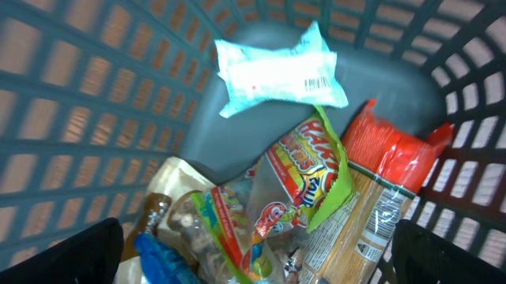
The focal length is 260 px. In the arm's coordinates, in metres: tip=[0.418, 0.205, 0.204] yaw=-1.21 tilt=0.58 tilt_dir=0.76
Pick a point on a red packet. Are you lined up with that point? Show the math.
Red packet: pixel (395, 150)
Where the gripper would land: (286, 197)
Error right in the picture ≈ 0.085 m
Error up in the picture ≈ 0.038 m
Picture right, in the arm's axes = (cos(yaw), sin(yaw)) = (cos(-1.21), sin(-1.21)) = (0.353, -0.936)
Picture up, in the arm's axes = (-sin(yaw), cos(yaw)) = (0.936, 0.353)
Move = error right · picture right + error up · picture up = 0.085 · (0.353, -0.936) + 0.038 · (0.936, 0.353) = (0.066, -0.066) m
Goal = tip + move = (0.418, 0.205) + (0.066, -0.066) = (0.484, 0.139) m
Length of the move = √(0.066² + (-0.066)²) = 0.093 m
Lined up (within 0.02 m)? 0.093 ≥ 0.02, so no
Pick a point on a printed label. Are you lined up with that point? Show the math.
Printed label: pixel (371, 229)
Where the gripper would land: (286, 197)
Error right in the picture ≈ 0.066 m
Error up in the picture ≈ -0.026 m
Picture right, in the arm's axes = (cos(yaw), sin(yaw)) = (cos(-1.21), sin(-1.21)) = (0.353, -0.936)
Picture up, in the arm's axes = (-sin(yaw), cos(yaw)) = (0.936, 0.353)
Move = error right · picture right + error up · picture up = 0.066 · (0.353, -0.936) + (-0.026) · (0.936, 0.353) = (-0.001, -0.071) m
Goal = tip + move = (0.418, 0.205) + (-0.001, -0.071) = (0.417, 0.134) m
Length of the move = √((-0.001)² + (-0.071)²) = 0.071 m
Lined up (within 0.02 m)? 0.071 ≥ 0.02, so no
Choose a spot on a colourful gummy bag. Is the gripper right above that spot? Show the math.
Colourful gummy bag: pixel (304, 173)
Where the gripper would land: (286, 197)
Error right in the picture ≈ 0.014 m
Error up in the picture ≈ 0.018 m
Picture right, in the arm's axes = (cos(yaw), sin(yaw)) = (cos(-1.21), sin(-1.21)) = (0.353, -0.936)
Picture up, in the arm's axes = (-sin(yaw), cos(yaw)) = (0.936, 0.353)
Move = error right · picture right + error up · picture up = 0.014 · (0.353, -0.936) + 0.018 · (0.936, 0.353) = (0.022, -0.007) m
Goal = tip + move = (0.418, 0.205) + (0.022, -0.007) = (0.440, 0.198) m
Length of the move = √(0.022² + (-0.007)²) = 0.023 m
Lined up (within 0.02 m)? 0.023 ≥ 0.02, so no
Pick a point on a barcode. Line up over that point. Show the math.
Barcode: pixel (318, 83)
Where the gripper would land: (286, 197)
Error right in the picture ≈ 0.025 m
Error up in the picture ≈ 0.097 m
Picture right, in the arm's axes = (cos(yaw), sin(yaw)) = (cos(-1.21), sin(-1.21)) = (0.353, -0.936)
Picture up, in the arm's axes = (-sin(yaw), cos(yaw)) = (0.936, 0.353)
Move = error right · picture right + error up · picture up = 0.025 · (0.353, -0.936) + 0.097 · (0.936, 0.353) = (0.100, 0.011) m
Goal = tip + move = (0.418, 0.205) + (0.100, 0.011) = (0.518, 0.216) m
Length of the move = √(0.100² + 0.011²) = 0.101 m
Lined up before the move (within 0.02 m)? 0.101 ≥ 0.02, so no
